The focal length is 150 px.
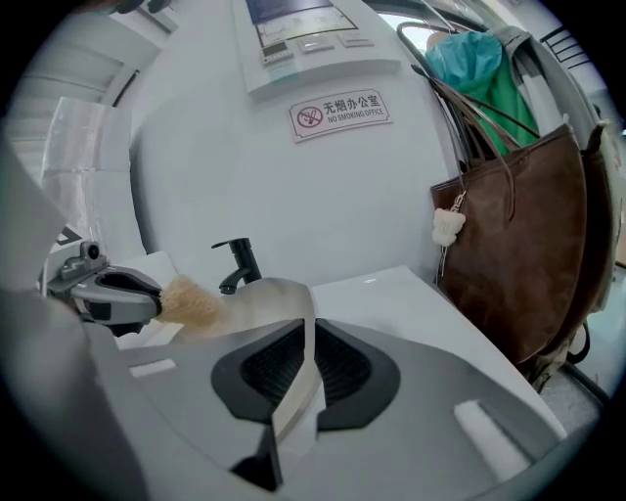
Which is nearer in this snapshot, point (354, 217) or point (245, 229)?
point (354, 217)

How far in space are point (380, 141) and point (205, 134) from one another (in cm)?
50.3

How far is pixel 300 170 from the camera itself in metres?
0.337

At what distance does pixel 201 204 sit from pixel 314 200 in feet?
1.119

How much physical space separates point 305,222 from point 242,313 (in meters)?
0.256

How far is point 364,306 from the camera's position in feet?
0.861

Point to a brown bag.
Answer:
(509, 264)

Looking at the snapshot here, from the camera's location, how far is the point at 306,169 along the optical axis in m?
0.335

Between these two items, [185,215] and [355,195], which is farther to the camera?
[185,215]

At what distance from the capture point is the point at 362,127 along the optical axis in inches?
11.66

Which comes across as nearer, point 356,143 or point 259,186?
point 356,143

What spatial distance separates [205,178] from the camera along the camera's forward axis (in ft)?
1.188

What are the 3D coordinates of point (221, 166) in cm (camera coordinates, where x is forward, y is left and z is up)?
(35.2, 25.7, 22.8)

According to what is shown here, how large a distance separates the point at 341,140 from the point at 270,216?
261 mm

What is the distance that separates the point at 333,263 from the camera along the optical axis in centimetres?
37.7

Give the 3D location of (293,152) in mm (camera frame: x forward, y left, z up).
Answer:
(329, 46, 236)

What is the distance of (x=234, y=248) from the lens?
28.5cm

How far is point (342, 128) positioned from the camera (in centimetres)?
30.3
